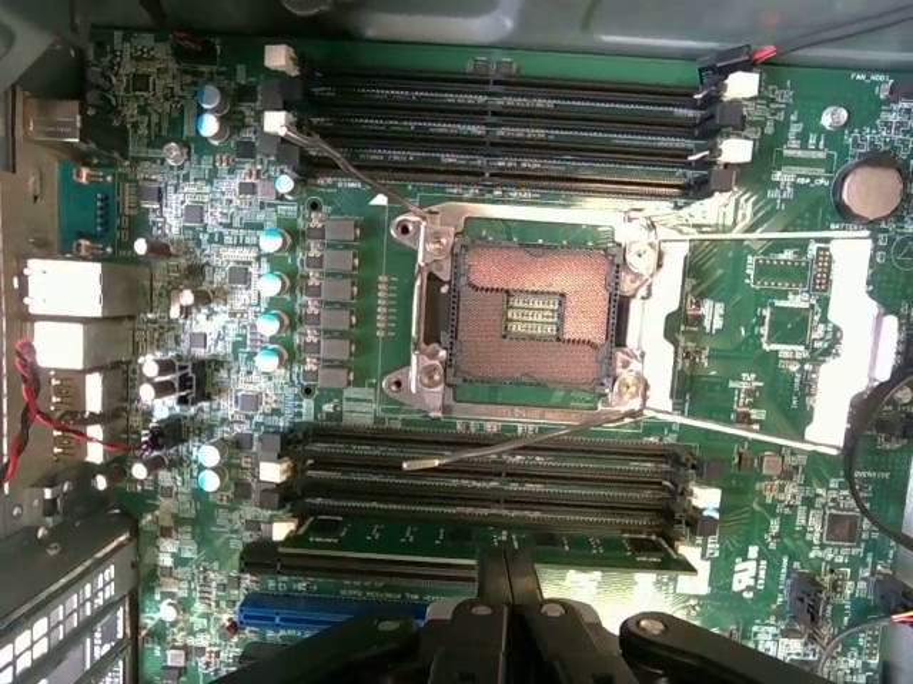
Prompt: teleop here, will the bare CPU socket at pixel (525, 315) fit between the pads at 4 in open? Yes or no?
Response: yes

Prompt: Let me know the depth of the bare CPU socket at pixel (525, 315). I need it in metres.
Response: 0.20 m

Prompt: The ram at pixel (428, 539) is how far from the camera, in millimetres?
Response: 192 mm

